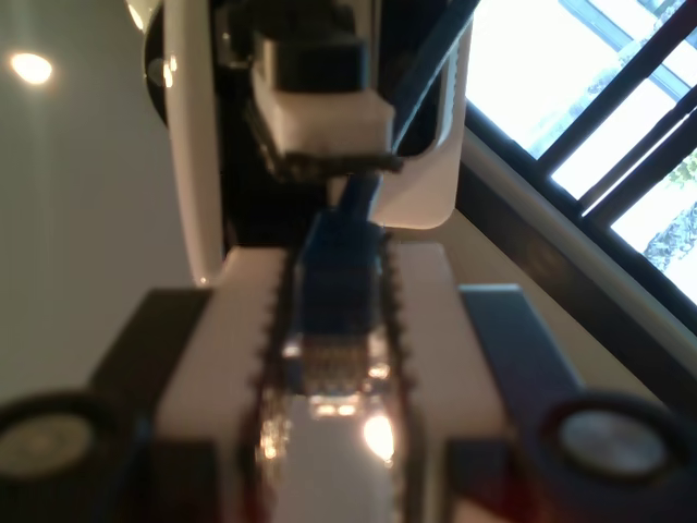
- Estimate the true distance between the spot at <114, 119> and the spot at <38, 247>. No need to be exact.
- 0.5 m.
- Give me the depth of the spot at <60, 148>.
[A] 1.3 m
[B] 2.2 m
- B
- Compare the spot at <565, 205> with the spot at <114, 119>: which one is closer to the camera?
[A] the spot at <114, 119>
[B] the spot at <565, 205>
- A
- How far is it from the spot at <60, 148> over to the spot at <565, 205>?
[A] 2.2 m
[B] 4.5 m
- A
- Depth to the spot at <87, 186>, please.
[A] 2.2 m
[B] 1.2 m
- A
